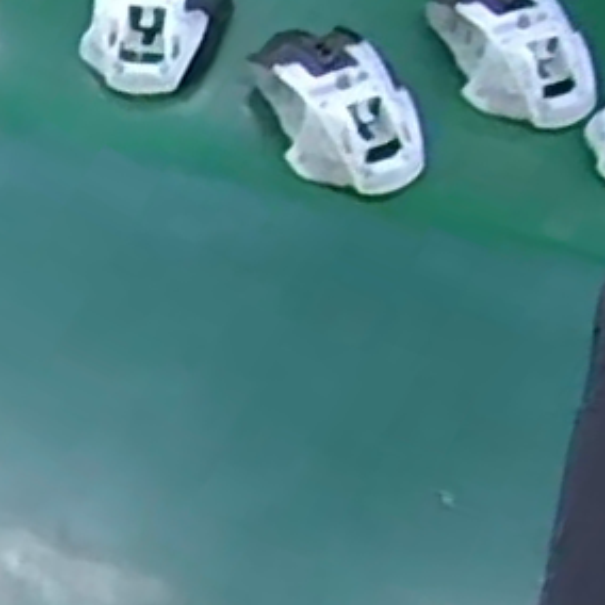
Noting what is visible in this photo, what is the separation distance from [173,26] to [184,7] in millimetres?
11

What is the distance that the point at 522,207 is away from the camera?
2.157 ft

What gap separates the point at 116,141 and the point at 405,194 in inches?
5.70

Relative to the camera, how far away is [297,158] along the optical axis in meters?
0.664

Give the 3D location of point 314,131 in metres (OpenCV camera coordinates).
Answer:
(0.006, -0.083, 0.654)

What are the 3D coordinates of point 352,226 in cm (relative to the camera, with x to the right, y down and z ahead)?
(2.4, -3.6, 64.3)

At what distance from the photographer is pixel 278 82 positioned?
2.231 feet

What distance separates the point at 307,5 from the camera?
104.0cm

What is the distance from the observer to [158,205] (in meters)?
0.639

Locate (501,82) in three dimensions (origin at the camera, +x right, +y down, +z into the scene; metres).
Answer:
(0.102, -0.113, 0.693)

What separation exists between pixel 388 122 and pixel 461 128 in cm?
4.5

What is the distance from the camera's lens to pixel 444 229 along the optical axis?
2.112 feet

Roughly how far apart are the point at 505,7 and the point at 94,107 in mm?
220

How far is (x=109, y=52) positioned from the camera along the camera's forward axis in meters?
0.699

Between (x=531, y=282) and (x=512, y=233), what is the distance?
26 millimetres

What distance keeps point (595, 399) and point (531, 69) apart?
20.7cm

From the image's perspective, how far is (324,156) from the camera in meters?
0.652

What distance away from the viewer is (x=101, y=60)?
703 mm
